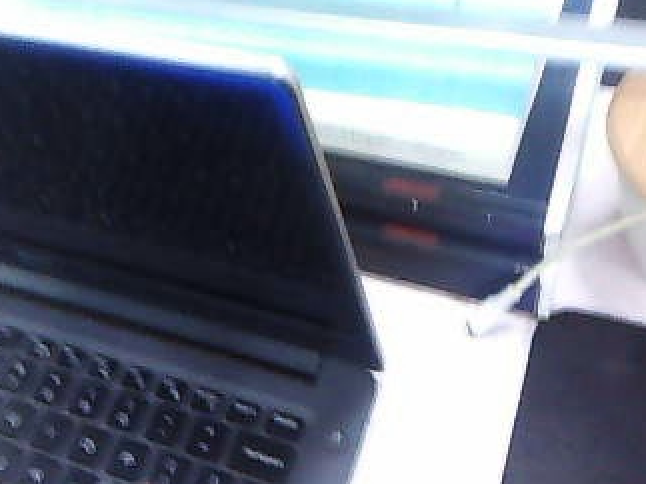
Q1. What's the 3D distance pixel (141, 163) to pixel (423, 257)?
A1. approx. 17.8 cm

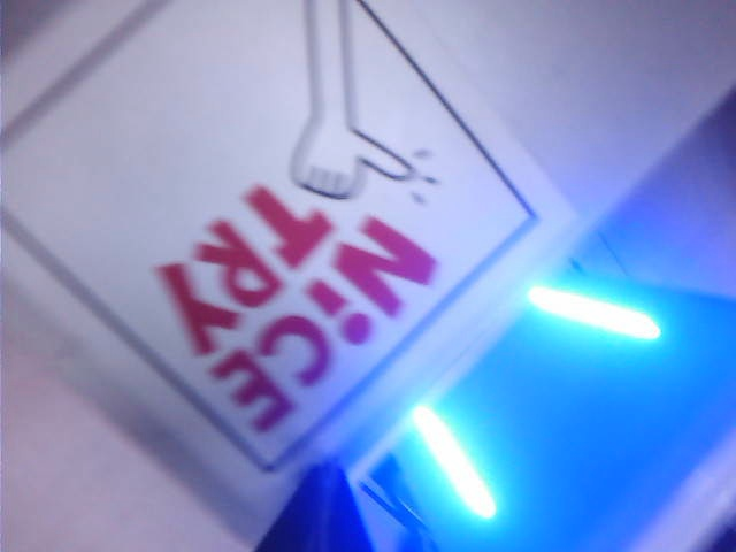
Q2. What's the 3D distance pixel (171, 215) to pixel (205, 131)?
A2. approx. 2.3 cm

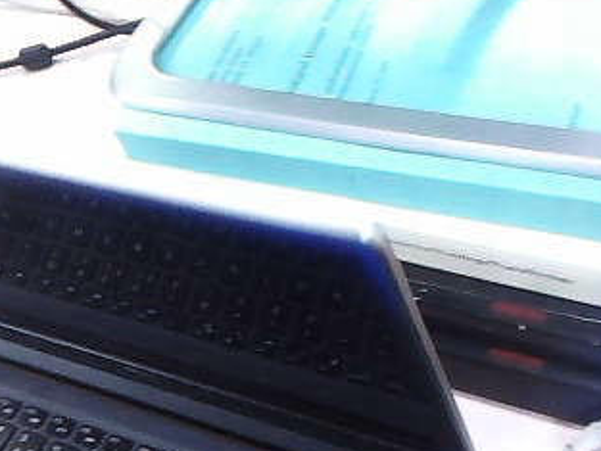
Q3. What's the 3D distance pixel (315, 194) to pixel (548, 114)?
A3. approx. 11.1 cm

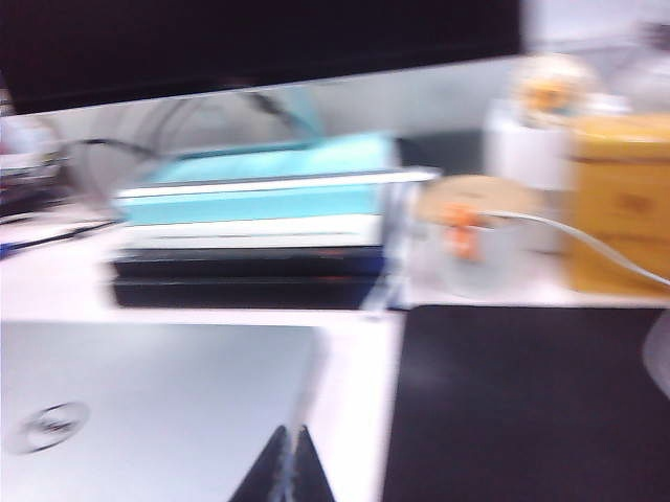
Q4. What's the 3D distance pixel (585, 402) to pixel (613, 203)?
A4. approx. 15.5 cm

